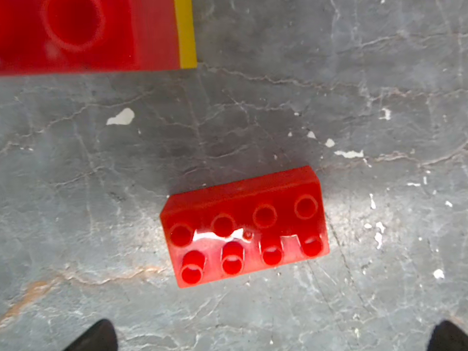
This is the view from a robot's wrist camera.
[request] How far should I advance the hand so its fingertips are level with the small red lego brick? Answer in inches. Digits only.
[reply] 1.6
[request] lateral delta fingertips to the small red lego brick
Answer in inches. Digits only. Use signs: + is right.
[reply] -0.5
